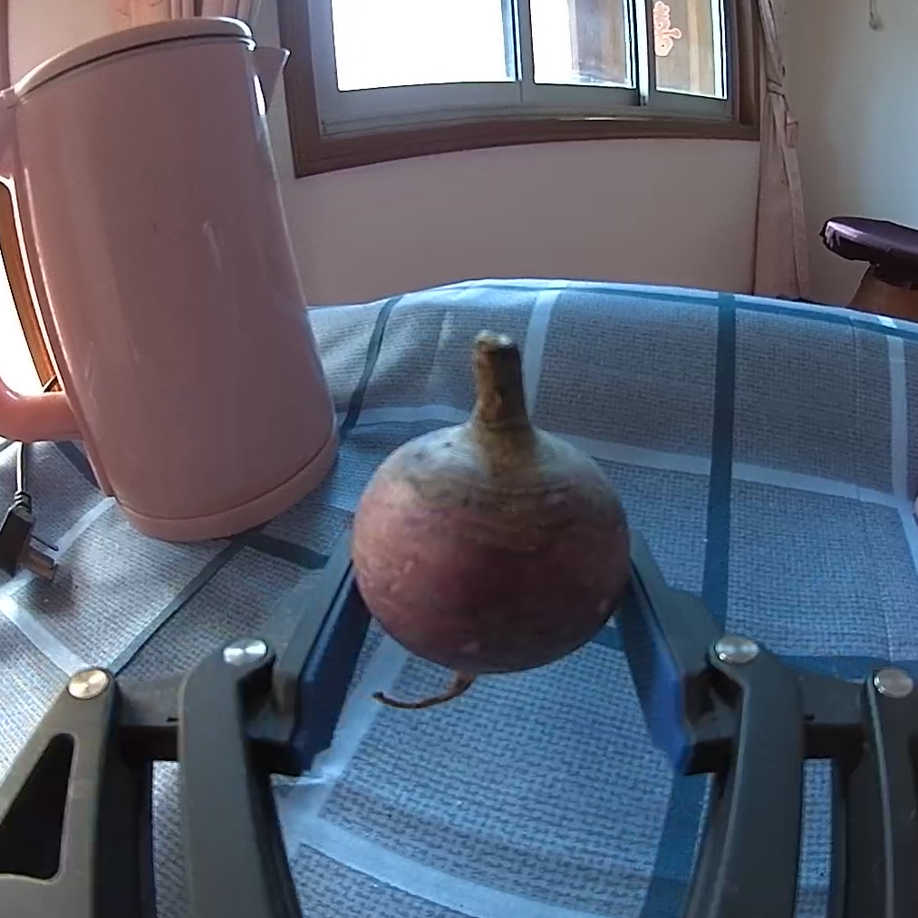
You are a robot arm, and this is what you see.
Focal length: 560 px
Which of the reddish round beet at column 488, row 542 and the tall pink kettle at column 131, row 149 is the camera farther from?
tall pink kettle
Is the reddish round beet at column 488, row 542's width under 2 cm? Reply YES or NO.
NO
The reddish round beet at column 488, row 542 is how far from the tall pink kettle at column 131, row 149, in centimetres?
20.1
